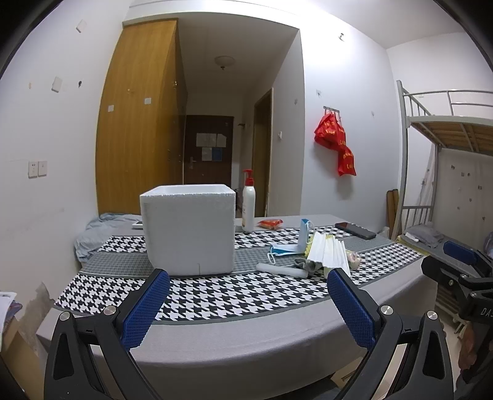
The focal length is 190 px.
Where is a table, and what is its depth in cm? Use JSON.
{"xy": [246, 348], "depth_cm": 19.4}
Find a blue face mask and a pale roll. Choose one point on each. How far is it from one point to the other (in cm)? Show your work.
Blue face mask: pixel (285, 250), depth ≈ 45.6 cm
Pale roll: pixel (282, 270), depth ≈ 37.2 cm
Difference across the image ≈ 3.4 cm
Depth difference = 45.6 - 37.2 = 8.4 cm
Straight-line distance = √(difference across the image² + depth difference²) = √(3.4² + 8.4²) = 9.1 cm
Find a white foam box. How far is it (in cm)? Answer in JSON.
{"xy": [189, 229], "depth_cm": 32.7}
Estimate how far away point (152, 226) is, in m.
0.308
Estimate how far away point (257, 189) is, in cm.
315.0
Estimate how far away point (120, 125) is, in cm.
120.9
